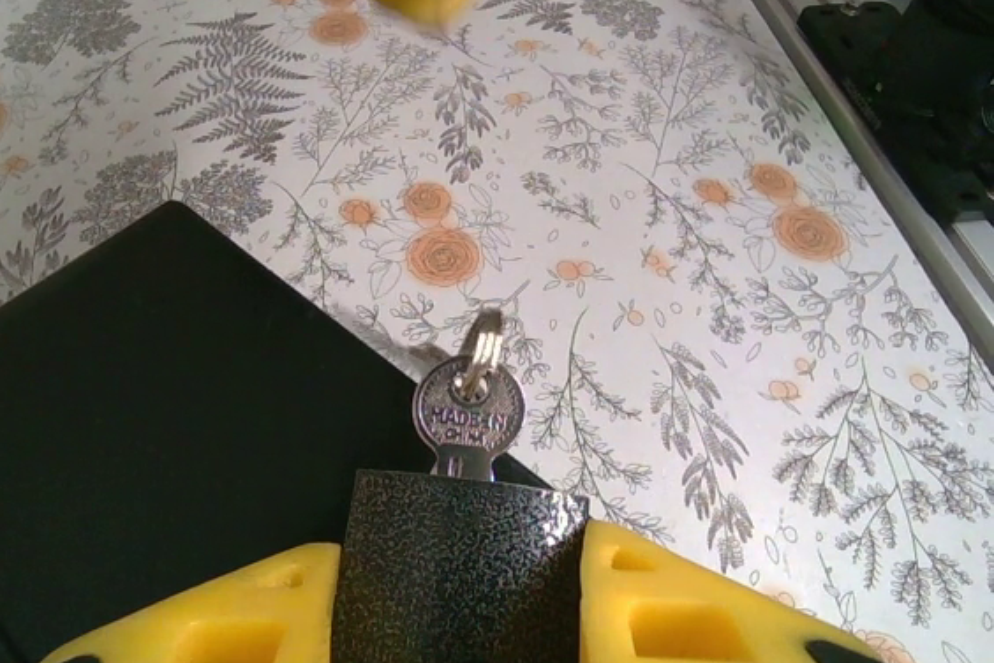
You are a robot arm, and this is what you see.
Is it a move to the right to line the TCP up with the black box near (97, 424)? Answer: No
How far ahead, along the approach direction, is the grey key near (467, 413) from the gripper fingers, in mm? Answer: Along where the gripper points, the separation between its tips and the grey key near (467, 413) is 13 mm.
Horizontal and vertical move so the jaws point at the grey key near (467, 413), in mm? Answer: The in-plane displacement between the gripper axis and the grey key near (467, 413) amounts to 3 mm right and 17 mm up.
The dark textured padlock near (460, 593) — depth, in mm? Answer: From the viewpoint of this photo, the dark textured padlock near (460, 593) is 83 mm away.
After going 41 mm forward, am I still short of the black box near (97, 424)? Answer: No
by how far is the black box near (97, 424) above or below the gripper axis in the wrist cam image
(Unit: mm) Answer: For the arm to point straight at the black box near (97, 424), its up/down shift in the gripper's own frame is 5 mm up.
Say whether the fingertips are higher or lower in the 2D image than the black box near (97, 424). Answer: The fingertips are lower in the 2D image.
